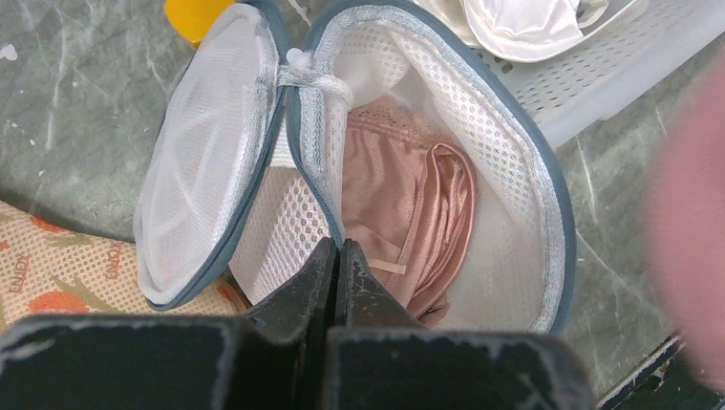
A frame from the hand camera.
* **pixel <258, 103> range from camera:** 14.5 cm.
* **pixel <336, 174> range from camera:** 14.5 cm.
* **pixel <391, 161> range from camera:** 24.5 cm.
